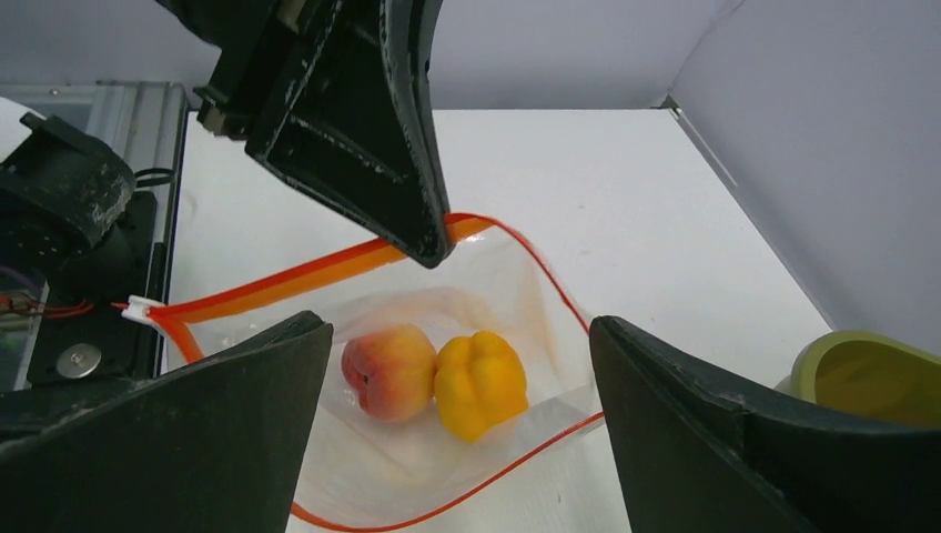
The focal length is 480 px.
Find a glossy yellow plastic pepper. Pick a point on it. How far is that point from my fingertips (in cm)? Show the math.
Where the fingertips would meet: at (458, 323), depth ≈ 14.9 cm
Glossy yellow plastic pepper: at (482, 374), depth ≈ 34.3 cm
Forward = object depth - fingertip depth = 34.3 - 14.9 = 19.4 cm
Right of the fingertips ≈ 1.3 cm
Down from the fingertips ≈ 6.1 cm
Straight-line distance = √(forward² + right² + down²) = √(19.4² + 1.3² + 6.1²) = 20.4 cm
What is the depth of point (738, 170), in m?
0.702
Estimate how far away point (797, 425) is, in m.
0.062
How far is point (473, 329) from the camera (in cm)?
46.9
